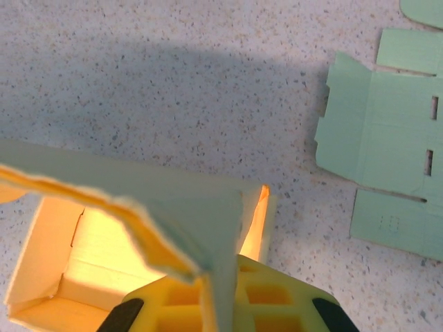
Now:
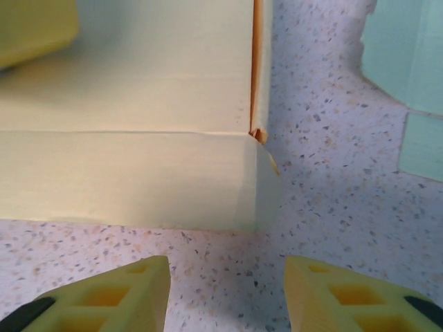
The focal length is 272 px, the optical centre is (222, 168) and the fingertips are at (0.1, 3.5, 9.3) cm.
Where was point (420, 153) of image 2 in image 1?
[367, 222]
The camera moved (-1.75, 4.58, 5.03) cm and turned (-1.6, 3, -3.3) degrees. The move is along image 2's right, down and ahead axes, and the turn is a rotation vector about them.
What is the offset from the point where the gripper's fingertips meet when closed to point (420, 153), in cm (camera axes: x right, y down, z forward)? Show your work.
Match in image 1: (367, 222)
Lens distortion: small
With the camera's turn undone = (367, 222) rotated by (1.6, -3, 3.3) degrees = (345, 220)
Shift in x = 345 − 420 = -75 px
Pixels from centre = 345 − 222 = 123 px
Depth = (focal length × move right − pixels from centre × move ahead) ÷ shift = (272 × (-1.75) − 123 × 5.03) ÷ (-75) = (-476 − 618.69) ÷ (-75) = -1094.69 ÷ (-75) = 14.6 cm
Right of the camera ≈ 10.8 cm
Down from the camera ≈ -0.8 cm
From the fingertips = (right, down, depth) − fingertips = (10.8, -0.8, 14.6) − (0.1, 3.5, 9.3) = (10.7, -4.3, 5.3) cm
Between the fingers? no
